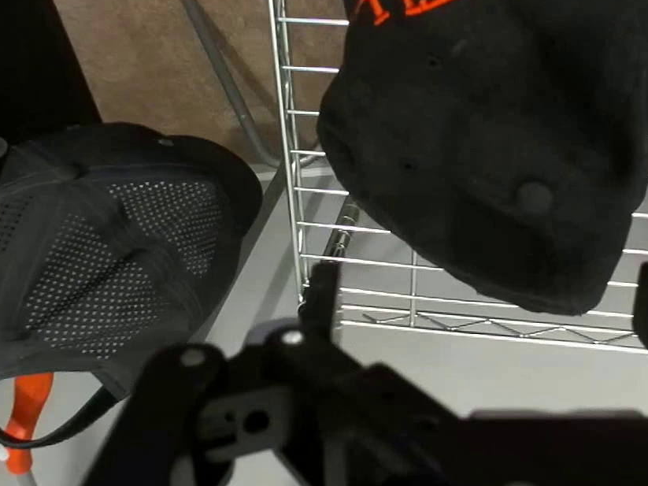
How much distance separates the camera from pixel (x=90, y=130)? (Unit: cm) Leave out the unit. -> 40.0
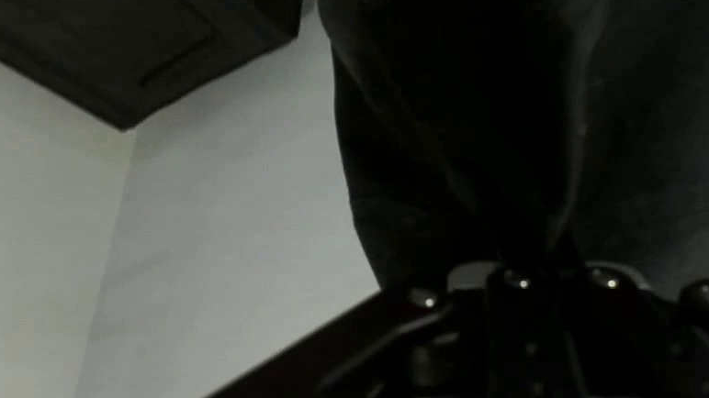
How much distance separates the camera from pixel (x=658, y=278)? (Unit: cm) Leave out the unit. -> 17.7
